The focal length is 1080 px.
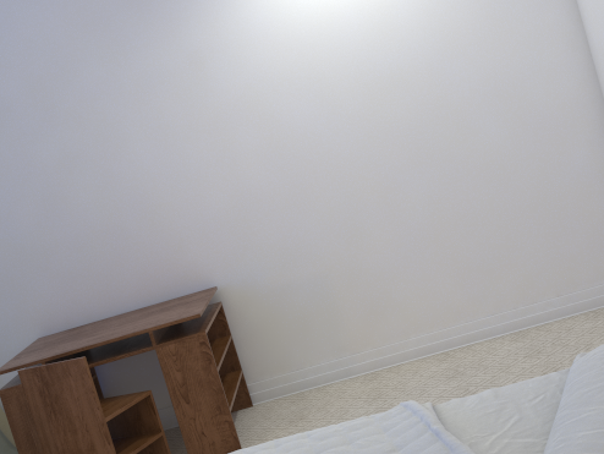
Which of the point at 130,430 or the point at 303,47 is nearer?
the point at 130,430

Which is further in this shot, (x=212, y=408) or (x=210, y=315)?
(x=210, y=315)

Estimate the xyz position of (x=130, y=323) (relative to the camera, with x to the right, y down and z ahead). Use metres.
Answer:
(-0.75, 0.42, 4.69)

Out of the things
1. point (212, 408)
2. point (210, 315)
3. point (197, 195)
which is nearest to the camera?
point (212, 408)

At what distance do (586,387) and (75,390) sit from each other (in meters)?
2.47

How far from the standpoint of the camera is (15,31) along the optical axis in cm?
503

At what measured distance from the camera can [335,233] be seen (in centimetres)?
510

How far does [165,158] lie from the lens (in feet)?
16.7

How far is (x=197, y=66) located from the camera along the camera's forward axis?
16.5ft

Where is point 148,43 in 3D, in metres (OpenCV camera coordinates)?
(-0.72, -0.86, 5.03)

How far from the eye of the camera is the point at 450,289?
512cm

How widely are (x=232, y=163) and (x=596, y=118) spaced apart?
168 centimetres

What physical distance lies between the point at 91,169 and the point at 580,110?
2286mm

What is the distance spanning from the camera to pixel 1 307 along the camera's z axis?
5157 millimetres

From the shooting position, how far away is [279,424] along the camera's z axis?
4703 mm

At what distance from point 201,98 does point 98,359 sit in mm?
1340

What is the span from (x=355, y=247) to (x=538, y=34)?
1.28 meters

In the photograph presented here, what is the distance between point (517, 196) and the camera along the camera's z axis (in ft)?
16.6

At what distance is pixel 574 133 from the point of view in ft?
16.5

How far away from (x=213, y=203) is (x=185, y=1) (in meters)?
0.95

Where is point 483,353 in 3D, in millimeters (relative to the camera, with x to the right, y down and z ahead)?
(811, 564, 4901)

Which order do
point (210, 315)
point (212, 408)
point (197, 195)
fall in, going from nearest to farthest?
point (212, 408) < point (210, 315) < point (197, 195)

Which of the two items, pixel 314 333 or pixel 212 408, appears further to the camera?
pixel 314 333
